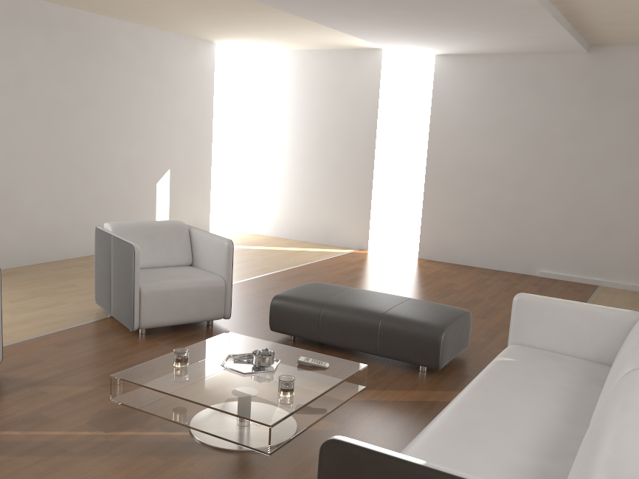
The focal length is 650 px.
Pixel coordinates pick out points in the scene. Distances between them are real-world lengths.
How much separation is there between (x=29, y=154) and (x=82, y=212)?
2.95ft

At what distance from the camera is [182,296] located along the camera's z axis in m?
4.64

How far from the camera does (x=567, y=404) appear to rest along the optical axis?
281 centimetres

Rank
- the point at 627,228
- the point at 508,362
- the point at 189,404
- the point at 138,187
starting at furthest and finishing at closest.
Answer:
1. the point at 138,187
2. the point at 627,228
3. the point at 508,362
4. the point at 189,404

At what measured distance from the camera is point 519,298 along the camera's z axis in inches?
142

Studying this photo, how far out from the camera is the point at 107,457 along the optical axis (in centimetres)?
287

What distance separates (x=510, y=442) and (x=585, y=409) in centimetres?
57

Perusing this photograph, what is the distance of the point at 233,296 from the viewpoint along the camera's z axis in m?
5.83

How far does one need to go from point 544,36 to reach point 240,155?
4704 mm

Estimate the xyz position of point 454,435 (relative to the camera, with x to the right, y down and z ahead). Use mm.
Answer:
(504, 730, 2427)

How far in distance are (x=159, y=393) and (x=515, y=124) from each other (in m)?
5.75

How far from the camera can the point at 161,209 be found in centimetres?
816

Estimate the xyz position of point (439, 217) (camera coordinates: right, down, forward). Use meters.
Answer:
(1.49, -0.27, 8.13)

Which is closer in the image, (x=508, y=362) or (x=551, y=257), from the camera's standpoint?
(x=508, y=362)

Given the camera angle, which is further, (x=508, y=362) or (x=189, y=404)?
(x=508, y=362)

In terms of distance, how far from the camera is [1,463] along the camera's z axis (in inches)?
109

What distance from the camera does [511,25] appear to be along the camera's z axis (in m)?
5.78

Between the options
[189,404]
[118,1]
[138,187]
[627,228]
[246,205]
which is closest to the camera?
[189,404]

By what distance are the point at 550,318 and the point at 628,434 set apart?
182 cm

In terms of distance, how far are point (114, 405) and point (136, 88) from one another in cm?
502

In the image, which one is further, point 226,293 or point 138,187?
point 138,187

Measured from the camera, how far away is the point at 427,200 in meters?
8.19

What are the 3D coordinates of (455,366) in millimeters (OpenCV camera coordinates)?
(903, 845, 4331)
